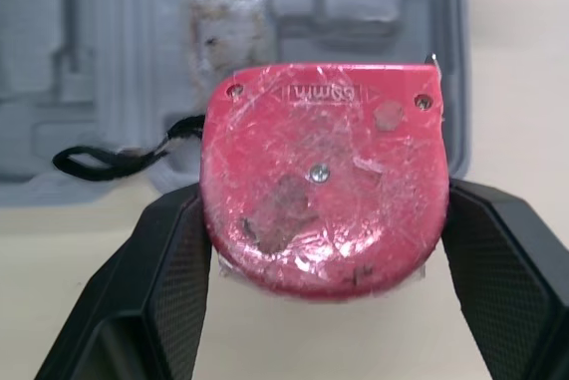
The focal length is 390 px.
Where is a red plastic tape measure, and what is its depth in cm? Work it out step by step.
Pixel: (325, 177)
Edge pixels: (201, 182), (447, 182)
Span in the image = 447 - 201 = 246 px
Real span ~ 5.6 cm
Distance = focal length * real span / span in the image = 390 * 5.6 / 246 = 8.9 cm
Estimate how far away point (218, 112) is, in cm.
9.3
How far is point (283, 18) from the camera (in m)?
0.149
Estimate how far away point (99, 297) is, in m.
0.059
